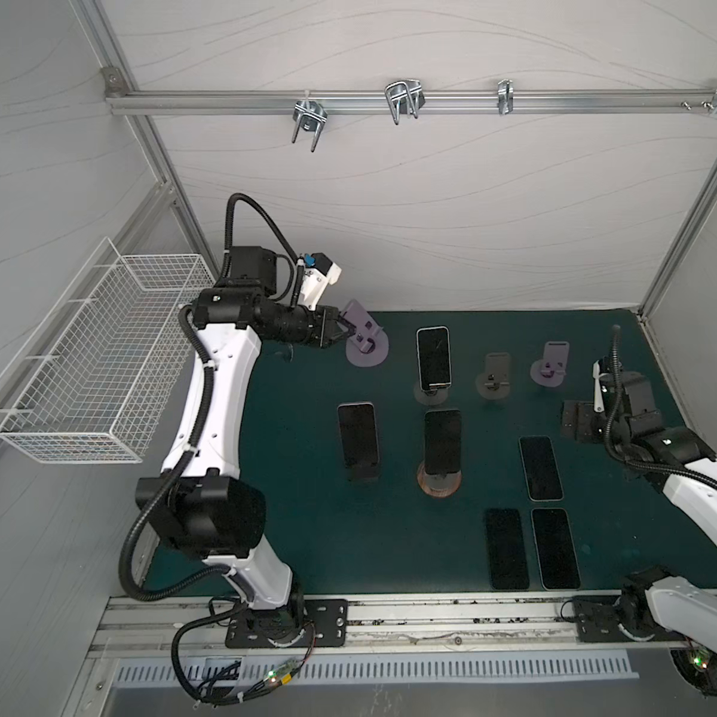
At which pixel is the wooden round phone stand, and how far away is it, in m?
(445, 487), 0.908 m
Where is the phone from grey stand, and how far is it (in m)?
(553, 536), 0.842 m
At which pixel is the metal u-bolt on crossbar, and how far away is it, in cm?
(404, 95), 79.0 cm
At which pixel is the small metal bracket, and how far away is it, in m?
(506, 103), 0.804 m
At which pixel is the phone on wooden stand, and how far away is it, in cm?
(443, 426), 82.5 cm
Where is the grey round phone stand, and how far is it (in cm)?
(493, 383), 104.1 cm
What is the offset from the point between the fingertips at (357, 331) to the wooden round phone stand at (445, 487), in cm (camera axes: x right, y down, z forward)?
16.2, 31.7, 14.5
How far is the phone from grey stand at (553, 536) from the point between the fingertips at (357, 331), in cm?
54.2
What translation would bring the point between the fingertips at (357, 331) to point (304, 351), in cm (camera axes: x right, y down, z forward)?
-7.0, 3.5, -7.9
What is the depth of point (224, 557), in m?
0.505
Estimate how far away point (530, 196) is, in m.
0.992
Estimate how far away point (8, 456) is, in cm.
56.2
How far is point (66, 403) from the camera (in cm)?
65.4
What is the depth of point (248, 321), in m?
0.522
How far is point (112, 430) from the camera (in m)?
0.544
